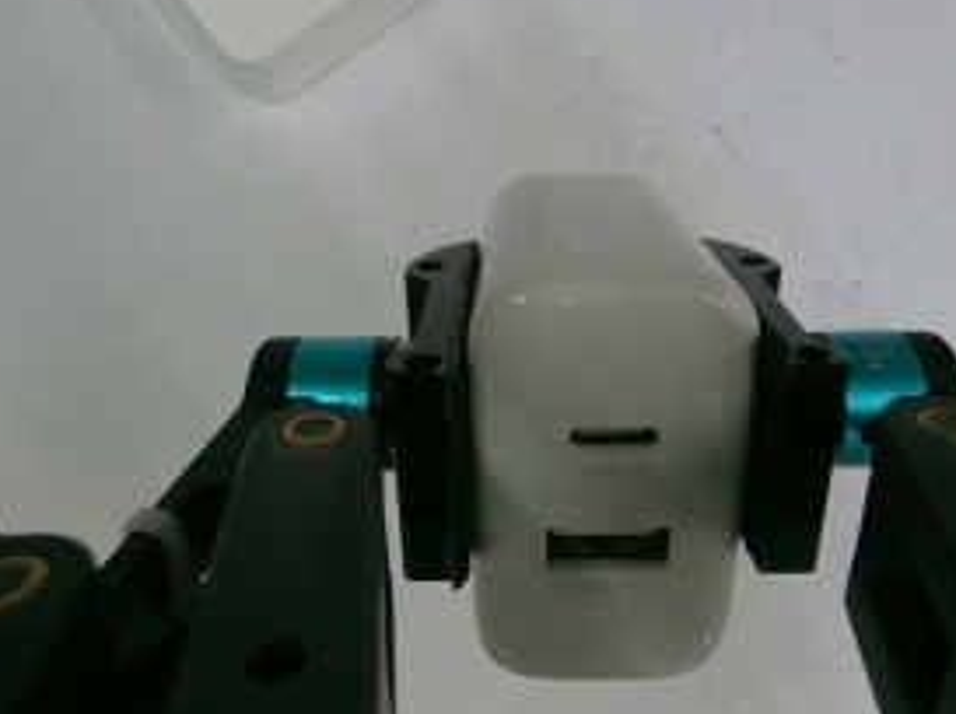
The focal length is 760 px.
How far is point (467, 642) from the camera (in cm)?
21.7
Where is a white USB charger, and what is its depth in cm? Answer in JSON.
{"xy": [607, 449], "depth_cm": 8.5}
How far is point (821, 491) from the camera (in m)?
0.084
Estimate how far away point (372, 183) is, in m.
0.226
